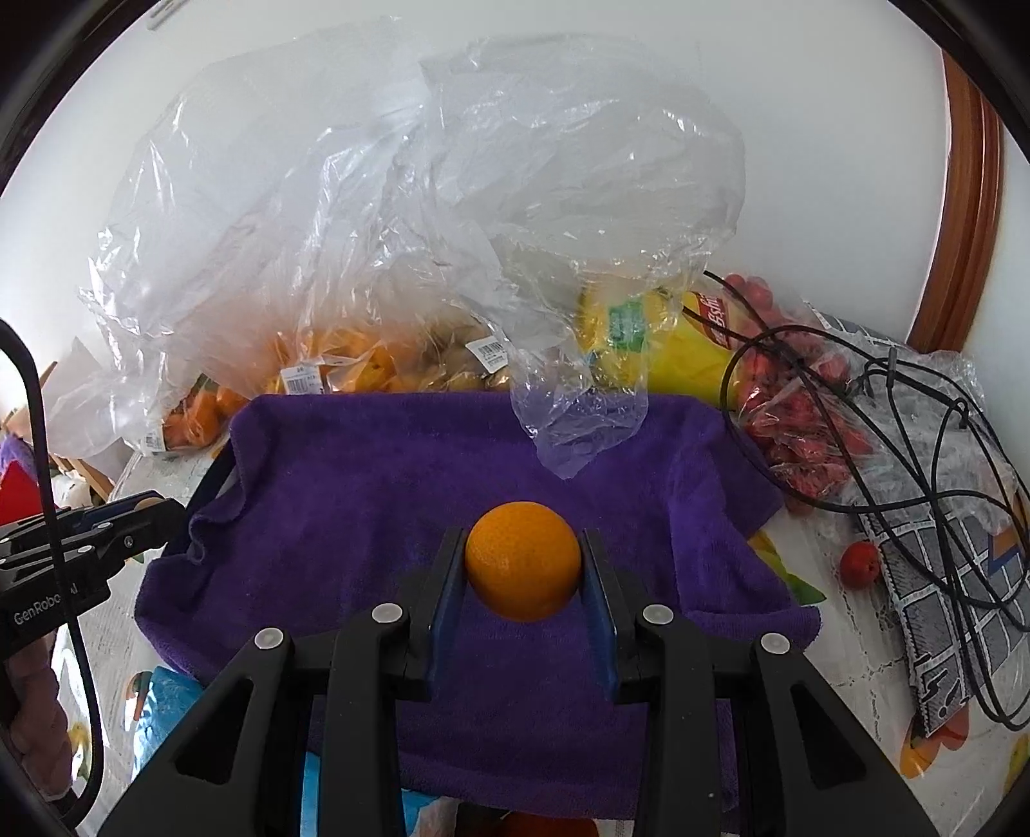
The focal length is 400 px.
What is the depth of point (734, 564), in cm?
14.5
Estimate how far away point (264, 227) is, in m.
0.155
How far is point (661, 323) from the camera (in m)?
0.208
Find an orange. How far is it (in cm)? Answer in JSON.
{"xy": [523, 561], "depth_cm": 9.7}
